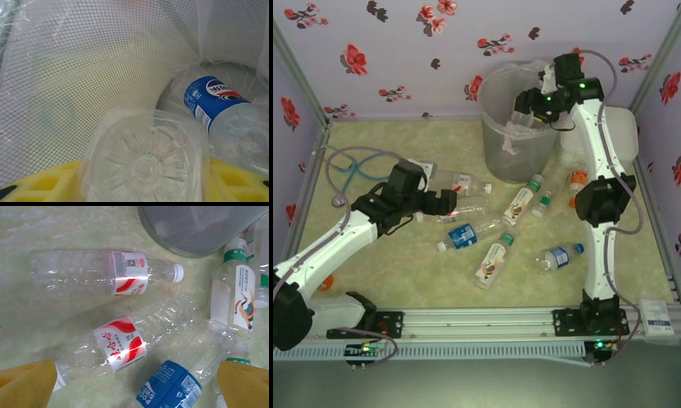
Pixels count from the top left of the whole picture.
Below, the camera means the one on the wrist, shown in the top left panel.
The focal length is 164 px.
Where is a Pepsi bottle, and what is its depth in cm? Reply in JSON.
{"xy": [212, 100], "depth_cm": 19.7}
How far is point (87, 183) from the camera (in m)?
0.07
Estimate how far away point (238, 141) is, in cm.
16.3
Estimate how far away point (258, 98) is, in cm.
25.3
